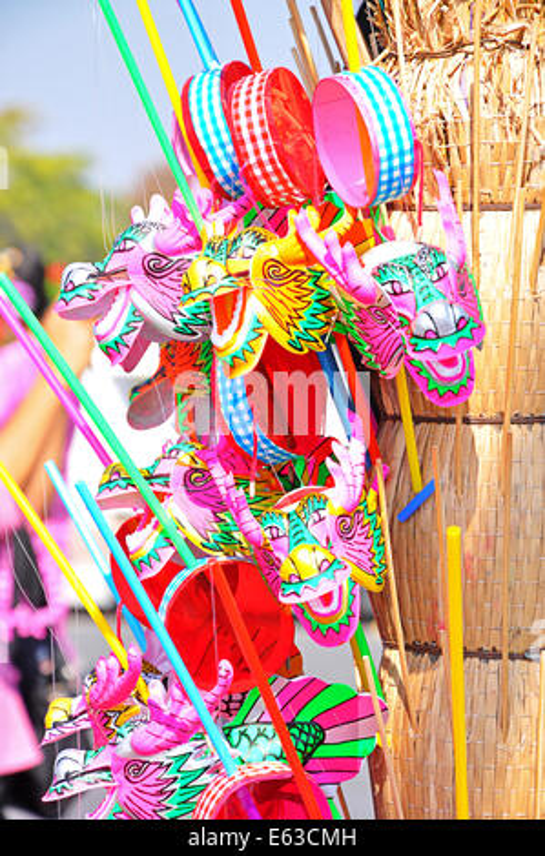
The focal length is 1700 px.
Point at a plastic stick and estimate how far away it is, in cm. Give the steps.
Pixel: (157, 631)
Edges: (81, 481), (234, 769)
Size in the image = √((234 − 81)² + (769 − 481)²) = 326 px
Physical size ≈ 27.9 cm
Depth = focal length × physical size ÷ size in the image = 1700 × 27.9 ÷ 326 = 145.5 cm
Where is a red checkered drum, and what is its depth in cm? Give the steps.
Pixel: (276, 139)
Edges: (259, 73), (292, 204)
Size in the image = √((292 − 259)² + (204 − 73)²) = 135 px
Physical size ≈ 11.6 cm
Depth = focal length × physical size ÷ size in the image = 1700 × 11.6 ÷ 135 = 146.1 cm
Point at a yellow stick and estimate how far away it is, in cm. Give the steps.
Pixel: (458, 669)
Edges: (451, 527), (462, 818)
Size in the image = √((462 − 451)² + (818 − 527)²) = 291 px
Physical size ≈ 23.5 cm
Depth = focal length × physical size ÷ size in the image = 1700 × 23.5 ÷ 291 = 137.3 cm
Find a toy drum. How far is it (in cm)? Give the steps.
Pixel: (365, 137)
Edges: (347, 71), (381, 203)
Size in the image = √((381 − 347)² + (203 − 71)²) = 136 px
Physical size ≈ 11.2 cm
Depth = focal length × physical size ÷ size in the image = 1700 × 11.2 ÷ 136 = 140.0 cm
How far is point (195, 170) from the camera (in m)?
1.527
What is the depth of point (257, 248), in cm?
144.1
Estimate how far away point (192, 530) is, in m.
1.519
